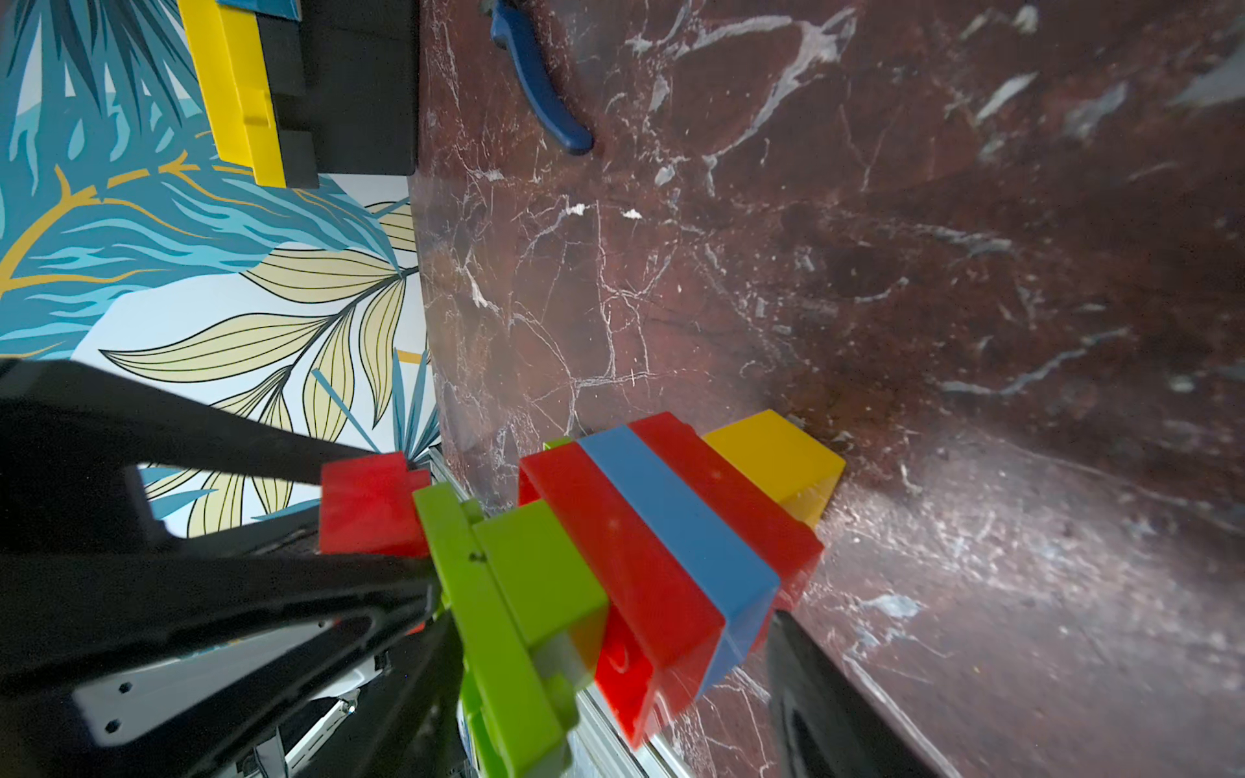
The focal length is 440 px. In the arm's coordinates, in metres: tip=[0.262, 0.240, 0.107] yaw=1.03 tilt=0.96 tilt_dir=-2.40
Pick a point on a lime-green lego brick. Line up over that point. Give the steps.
Lime-green lego brick: at (551, 590)
Where the gripper would land: (615, 631)
Gap right in the image ≈ -0.006 m
Gap up in the image ≈ 0.010 m
Image right, in the arm's axes = (cos(yaw), sin(yaw)) = (cos(1.03), sin(1.03)) = (0.515, 0.857)
Image up, in the arm's axes = (-sin(yaw), cos(yaw)) = (-0.857, 0.515)
Move = gap right · image right + gap up · image up = -0.006 · (0.515, 0.857) + 0.010 · (-0.857, 0.515) = (-0.012, 0.000) m
New position = tip + move = (0.262, 0.240) + (-0.012, 0.000) = (0.250, 0.240) m
Length of the move = √((-0.012)² + 0.000²) = 0.012 m
Lined up before the move (within 0.02 m)? 0.012 < 0.02, so yes
